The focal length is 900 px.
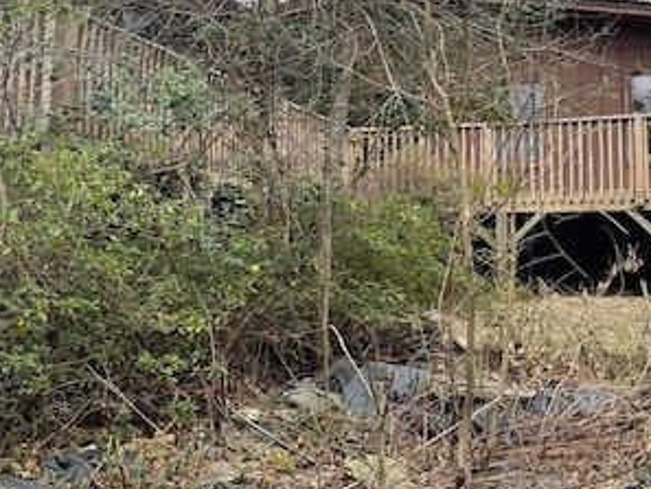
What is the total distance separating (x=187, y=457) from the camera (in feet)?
13.9

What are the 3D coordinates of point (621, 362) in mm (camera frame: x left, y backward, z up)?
(-1725, -5439, -674)

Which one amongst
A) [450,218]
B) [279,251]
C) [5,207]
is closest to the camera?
[5,207]

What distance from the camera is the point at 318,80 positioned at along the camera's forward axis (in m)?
5.91

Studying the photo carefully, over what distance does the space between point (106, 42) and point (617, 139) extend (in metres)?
6.73

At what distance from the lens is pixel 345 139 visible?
5.97 metres

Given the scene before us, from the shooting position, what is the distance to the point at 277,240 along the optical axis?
5.63 metres

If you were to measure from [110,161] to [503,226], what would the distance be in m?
2.48

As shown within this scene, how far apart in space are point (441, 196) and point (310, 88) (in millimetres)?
1658

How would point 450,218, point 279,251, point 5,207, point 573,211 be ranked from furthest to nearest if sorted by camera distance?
point 573,211, point 450,218, point 279,251, point 5,207

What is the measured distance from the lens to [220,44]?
20.2 ft

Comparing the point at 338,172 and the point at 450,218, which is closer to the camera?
the point at 338,172

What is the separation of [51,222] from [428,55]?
7.05 ft

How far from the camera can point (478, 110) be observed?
4.93 metres

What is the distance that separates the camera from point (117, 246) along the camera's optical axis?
4.83m

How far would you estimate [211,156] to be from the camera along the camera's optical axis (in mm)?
6111

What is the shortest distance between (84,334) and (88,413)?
463 millimetres

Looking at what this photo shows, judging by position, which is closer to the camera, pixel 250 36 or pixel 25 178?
pixel 25 178

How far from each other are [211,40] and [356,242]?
1726mm

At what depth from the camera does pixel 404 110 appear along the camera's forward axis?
20.1 ft

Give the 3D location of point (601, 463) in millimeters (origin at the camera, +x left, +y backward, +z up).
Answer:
(-1158, -3965, -906)

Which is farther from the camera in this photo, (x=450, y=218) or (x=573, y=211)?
(x=573, y=211)

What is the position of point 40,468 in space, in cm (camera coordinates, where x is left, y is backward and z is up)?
(126, -409, -98)
